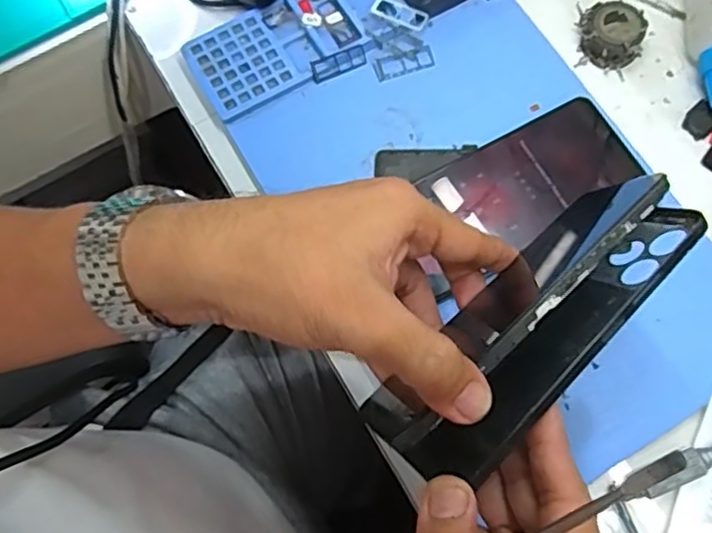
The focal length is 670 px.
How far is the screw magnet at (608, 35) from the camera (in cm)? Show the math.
Opposite edges: (576, 28), (648, 28)
Real span ~ 4.9 cm
Span in the image = 648 - 576 = 72 px
Depth = focal length * real span / span in the image = 670 * 4.9 / 72 = 45.6 cm
